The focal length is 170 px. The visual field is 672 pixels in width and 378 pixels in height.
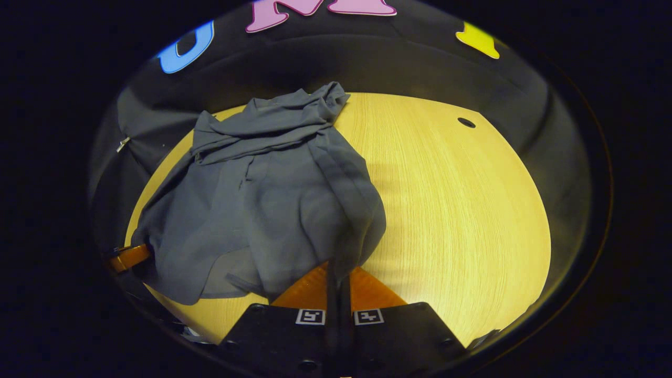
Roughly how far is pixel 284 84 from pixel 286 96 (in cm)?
5.1

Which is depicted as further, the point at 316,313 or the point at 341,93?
the point at 341,93

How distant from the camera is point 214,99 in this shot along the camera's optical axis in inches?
17.09

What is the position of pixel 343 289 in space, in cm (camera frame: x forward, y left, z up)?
(9.2, -0.4, -6.9)

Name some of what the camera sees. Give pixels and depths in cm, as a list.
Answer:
- table (451,210): 19.3 cm
- garment (262,199): 19.5 cm

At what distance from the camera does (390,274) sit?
15.3cm

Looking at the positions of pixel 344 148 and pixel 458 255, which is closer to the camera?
pixel 458 255

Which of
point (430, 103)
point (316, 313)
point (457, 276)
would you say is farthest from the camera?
point (430, 103)

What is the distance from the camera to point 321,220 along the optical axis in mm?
175

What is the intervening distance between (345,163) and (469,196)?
0.202 m

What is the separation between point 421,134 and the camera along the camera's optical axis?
29.7 cm

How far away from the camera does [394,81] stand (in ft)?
1.218

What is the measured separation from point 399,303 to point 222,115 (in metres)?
0.773

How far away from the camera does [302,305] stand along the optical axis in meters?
0.074

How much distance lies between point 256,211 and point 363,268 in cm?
13.8

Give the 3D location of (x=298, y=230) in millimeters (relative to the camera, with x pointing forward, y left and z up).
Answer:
(167, 39, -43)

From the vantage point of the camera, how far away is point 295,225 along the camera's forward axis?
171 millimetres

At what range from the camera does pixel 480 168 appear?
0.235 m
